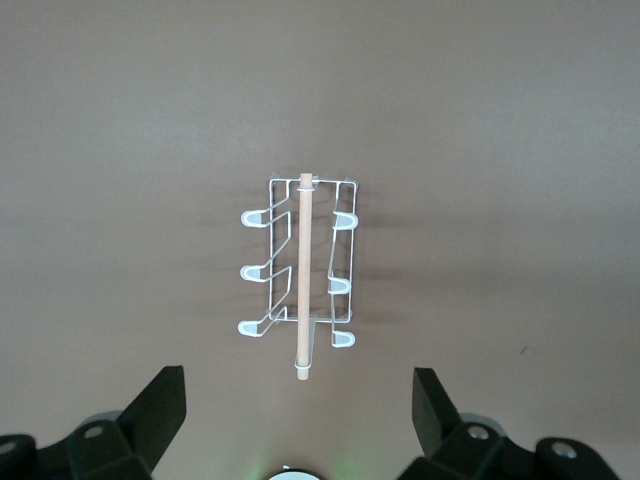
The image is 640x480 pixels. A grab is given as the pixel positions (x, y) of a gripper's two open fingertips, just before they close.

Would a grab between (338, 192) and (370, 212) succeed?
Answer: No

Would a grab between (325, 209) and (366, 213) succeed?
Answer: Yes

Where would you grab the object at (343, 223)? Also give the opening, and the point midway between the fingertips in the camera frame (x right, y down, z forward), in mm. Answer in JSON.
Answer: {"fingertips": [[345, 200], [345, 234]], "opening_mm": 42, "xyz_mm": [27, -32, 476]}

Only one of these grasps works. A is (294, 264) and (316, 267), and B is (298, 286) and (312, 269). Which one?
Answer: A

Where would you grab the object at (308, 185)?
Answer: [[292, 275], [319, 276]]

